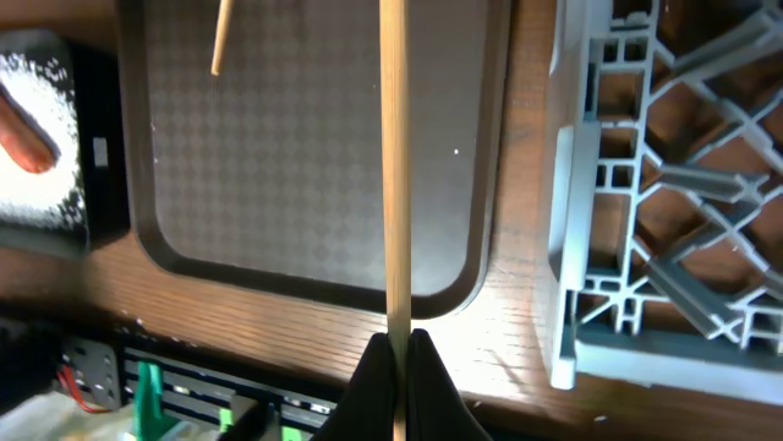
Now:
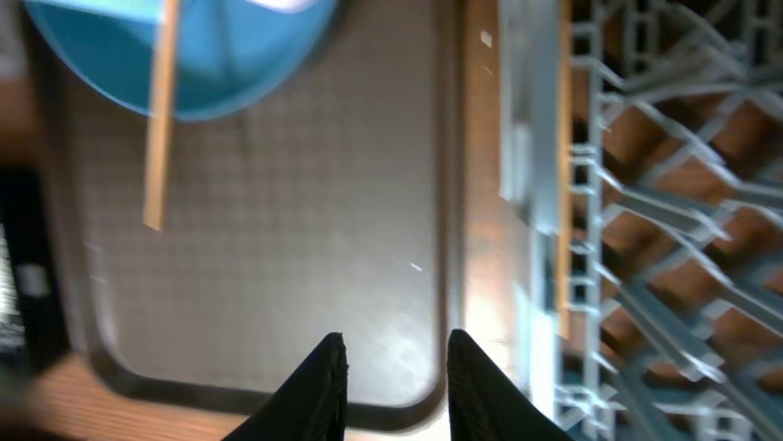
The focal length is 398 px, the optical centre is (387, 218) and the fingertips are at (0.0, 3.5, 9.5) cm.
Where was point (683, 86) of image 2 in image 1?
out of view
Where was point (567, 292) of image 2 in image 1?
[606, 174]
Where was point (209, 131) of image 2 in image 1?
[268, 13]
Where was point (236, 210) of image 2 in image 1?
[289, 94]
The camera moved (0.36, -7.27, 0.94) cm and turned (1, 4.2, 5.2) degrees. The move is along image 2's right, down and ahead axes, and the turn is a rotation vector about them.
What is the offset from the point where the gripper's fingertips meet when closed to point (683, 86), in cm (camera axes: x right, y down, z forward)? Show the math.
In image 1: out of view, so can't triangulate
Depth ≈ 19.3 cm
Right of the camera ≈ 14.5 cm
Down from the camera ≈ -6.5 cm
Offset = (right, down, depth) - fingertips = (14.5, -6.5, 19.3) - (0.0, 3.5, 9.5) = (14.5, -10.0, 9.8) cm
Would the fingertips close on that exact spot? no
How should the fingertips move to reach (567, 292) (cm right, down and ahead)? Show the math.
In image 1: (606, 174)
Lens distortion: small
Without the rotation = (606, 174) rotated by (-1, -4.2, -5.2) degrees = (565, 165)
Parallax in y = 165 - 292 = -127 px
Pixels from centre = 165 - 218 = -53 px
Depth = (focal length * move down - pixels from centre * move ahead) / parallax = (398 * (-7.27) - (-53) * 0.94) / (-127) = (-2893.46 - (-49.82)) / (-127) = -2843.64 / (-127) = 22.4 cm
Right of the camera = (x - centre x) * depth / focal length = (567 - 387) * 22.4 / 398 = 10.1 cm
Down from the camera = (y - centre y) * depth / focal length = (292 - 218) * 22.4 / 398 = 4.2 cm
Offset = (right, down, depth) - fingertips = (10.1, 4.2, 22.4) - (0.0, 3.5, 9.5) = (10.1, 0.7, 12.9) cm
Would the fingertips close on that exact spot? no
